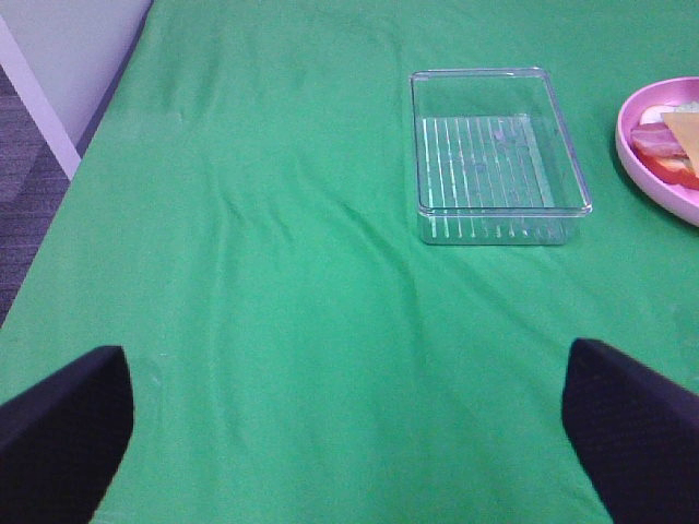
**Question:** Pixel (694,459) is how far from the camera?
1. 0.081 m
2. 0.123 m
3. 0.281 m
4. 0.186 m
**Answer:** 1. 0.081 m

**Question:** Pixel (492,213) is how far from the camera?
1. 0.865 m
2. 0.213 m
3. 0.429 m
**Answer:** 3. 0.429 m

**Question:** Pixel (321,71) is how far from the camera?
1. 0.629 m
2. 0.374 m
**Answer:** 1. 0.629 m

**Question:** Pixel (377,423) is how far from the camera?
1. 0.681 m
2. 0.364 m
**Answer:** 2. 0.364 m

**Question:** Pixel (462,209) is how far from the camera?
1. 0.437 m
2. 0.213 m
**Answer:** 1. 0.437 m

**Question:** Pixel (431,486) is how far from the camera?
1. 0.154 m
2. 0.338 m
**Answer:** 2. 0.338 m

